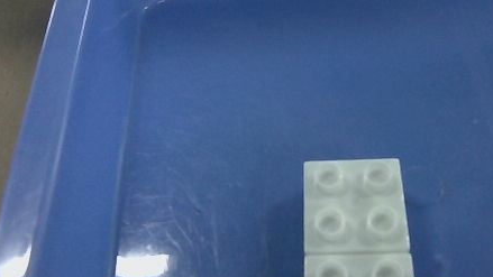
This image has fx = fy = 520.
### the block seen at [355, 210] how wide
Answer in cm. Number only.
3.1

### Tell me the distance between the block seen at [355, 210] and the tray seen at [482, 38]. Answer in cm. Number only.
11.4

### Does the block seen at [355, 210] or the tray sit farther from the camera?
tray

